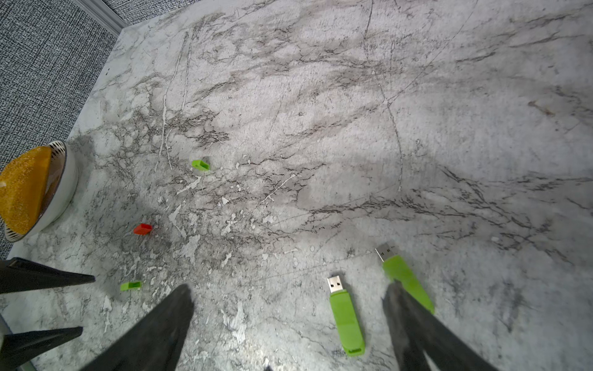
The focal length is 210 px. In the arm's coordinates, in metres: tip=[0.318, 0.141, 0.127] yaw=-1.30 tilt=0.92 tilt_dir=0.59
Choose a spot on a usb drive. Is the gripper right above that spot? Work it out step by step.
Usb drive: pixel (340, 302)
Going straight down, the gripper lands at: (337, 285)
Gap right in the picture ≈ 0.003 m
Gap up in the picture ≈ -0.012 m
Picture right, in the arm's axes = (cos(yaw), sin(yaw)) = (cos(-1.30), sin(-1.30)) = (0.267, -0.964)
Picture up, in the arm's axes = (-sin(yaw), cos(yaw)) = (0.964, 0.267)
Move = gap right · picture right + gap up · picture up = 0.003 · (0.267, -0.964) + (-0.012) · (0.964, 0.267) = (-0.011, -0.006) m
Target = tip + move = (0.318, 0.141) + (-0.011, -0.006) = (0.307, 0.135) m
Distance to move = √((-0.011)² + (-0.006)²) = 0.013 m
Lined up (within 0.02 m)? 0.013 < 0.02, so yes
